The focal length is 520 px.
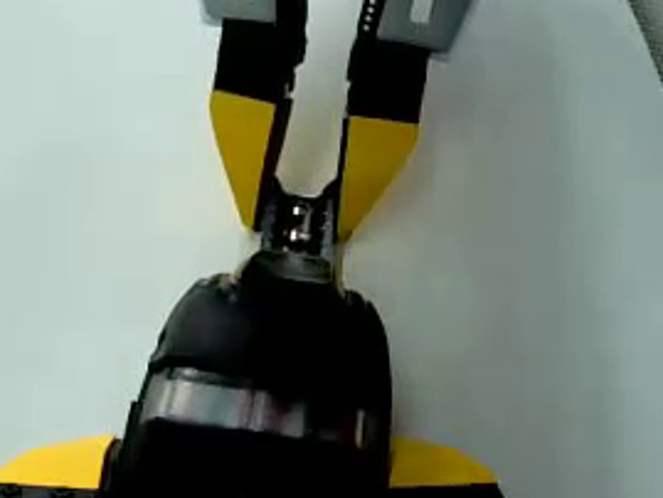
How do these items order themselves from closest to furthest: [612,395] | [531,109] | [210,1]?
[210,1] < [612,395] < [531,109]

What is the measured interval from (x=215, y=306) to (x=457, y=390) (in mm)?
116

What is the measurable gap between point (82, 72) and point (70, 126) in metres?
0.031

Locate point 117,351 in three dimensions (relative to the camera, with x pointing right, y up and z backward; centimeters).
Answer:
(-7.3, -3.7, -16.7)

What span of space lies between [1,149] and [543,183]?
0.227m

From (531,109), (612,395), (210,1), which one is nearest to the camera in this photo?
(210,1)

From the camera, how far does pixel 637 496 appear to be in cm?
16.2

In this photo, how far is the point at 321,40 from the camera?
22.5cm

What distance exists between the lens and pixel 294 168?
7.92 inches

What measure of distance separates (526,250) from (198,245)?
123 mm

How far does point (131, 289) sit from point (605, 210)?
19.0 centimetres

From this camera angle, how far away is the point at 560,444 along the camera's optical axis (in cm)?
16.7

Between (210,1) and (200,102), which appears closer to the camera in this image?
(210,1)

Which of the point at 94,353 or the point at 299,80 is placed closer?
the point at 94,353

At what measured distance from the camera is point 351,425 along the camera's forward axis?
78 mm

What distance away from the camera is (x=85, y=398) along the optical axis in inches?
6.23

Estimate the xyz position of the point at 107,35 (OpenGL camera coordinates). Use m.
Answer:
(-0.105, 0.101, -0.215)

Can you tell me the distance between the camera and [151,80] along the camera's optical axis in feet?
0.676

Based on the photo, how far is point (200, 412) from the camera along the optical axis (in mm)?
73

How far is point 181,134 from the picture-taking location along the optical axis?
7.72 inches

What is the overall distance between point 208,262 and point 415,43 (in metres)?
0.105

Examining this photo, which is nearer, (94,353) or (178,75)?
(94,353)

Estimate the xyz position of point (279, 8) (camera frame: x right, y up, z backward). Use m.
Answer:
(-0.014, 0.072, -0.143)
